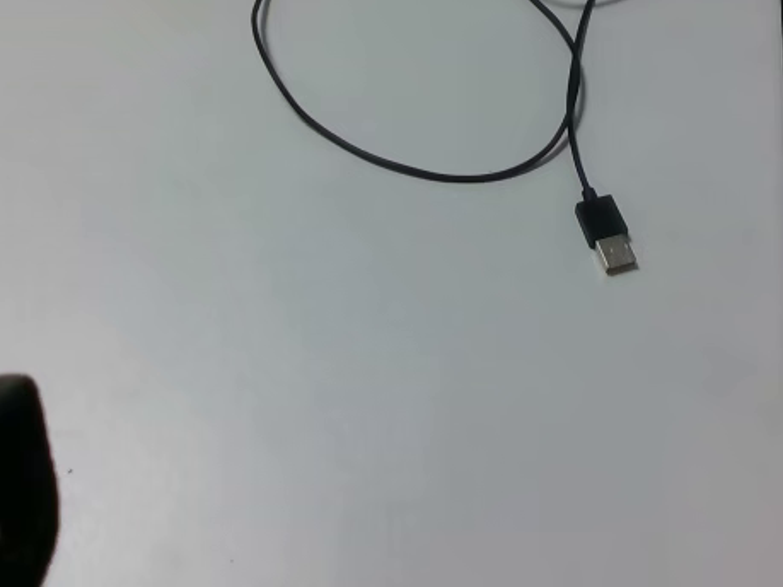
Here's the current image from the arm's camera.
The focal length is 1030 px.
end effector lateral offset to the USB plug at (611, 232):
0.063 meters right
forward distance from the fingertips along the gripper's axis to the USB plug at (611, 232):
0.248 meters
